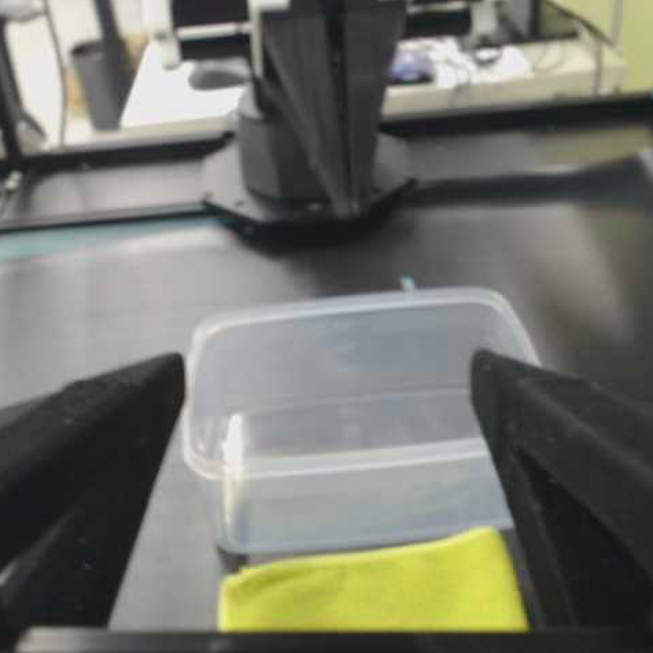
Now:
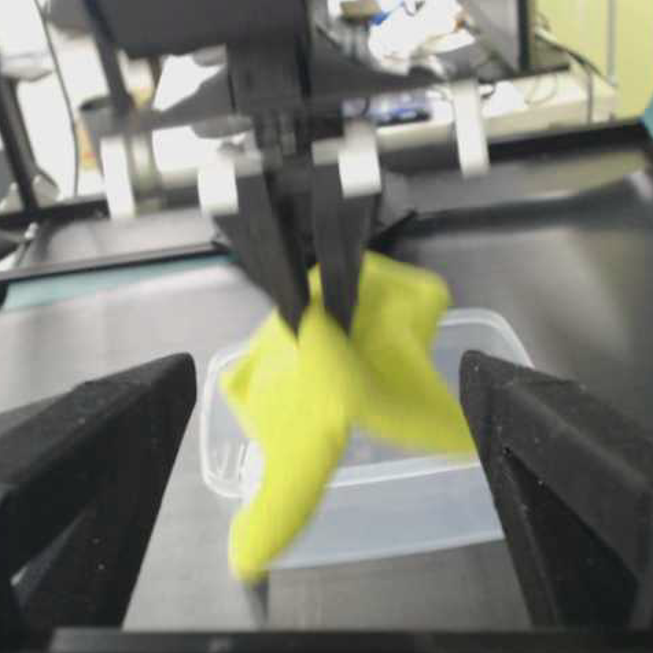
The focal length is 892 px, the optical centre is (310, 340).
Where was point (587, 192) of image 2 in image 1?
[594, 168]
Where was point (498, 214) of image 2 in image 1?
[501, 186]
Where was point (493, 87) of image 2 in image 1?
[500, 51]
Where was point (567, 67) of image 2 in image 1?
[576, 35]
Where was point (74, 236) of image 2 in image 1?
[59, 188]
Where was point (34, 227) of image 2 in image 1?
[17, 176]
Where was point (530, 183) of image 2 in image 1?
[535, 155]
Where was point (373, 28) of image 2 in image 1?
out of view
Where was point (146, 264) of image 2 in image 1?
[132, 221]
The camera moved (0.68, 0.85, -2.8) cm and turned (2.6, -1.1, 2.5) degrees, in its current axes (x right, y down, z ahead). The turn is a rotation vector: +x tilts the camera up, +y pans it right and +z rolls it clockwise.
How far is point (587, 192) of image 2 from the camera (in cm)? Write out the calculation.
Match in image 1: (594, 168)
Lens distortion: small
With the camera's turn undone = (594, 168) rotated by (-2.6, 1.1, -2.5) degrees = (604, 196)
Disparity in x = 604 - 587 = 17 px
Pixels from centre = 604 - 310 = 294 px
Depth = (focal length × move right - pixels from centre × move ahead) / disparity = (892 × 0.68 - 294 × (-2.8)) / 17 = (606.56 - (-823.2)) / 17 = 1429.76 / 17 = 84.1 cm
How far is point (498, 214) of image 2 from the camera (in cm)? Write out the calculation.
Match in image 1: (501, 186)
Lens distortion: small
With the camera's turn undone = (501, 186) rotated by (-2.6, 1.1, -2.5) degrees = (512, 218)
Disparity in x = 512 - 498 = 14 px
Pixels from centre = 512 - 310 = 202 px
Depth = (focal length × move right - pixels from centre × move ahead) / disparity = (892 × 0.68 - 202 × (-2.8)) / 14 = (606.56 - (-565.6)) / 14 = 1172.16 / 14 = 83.7 cm
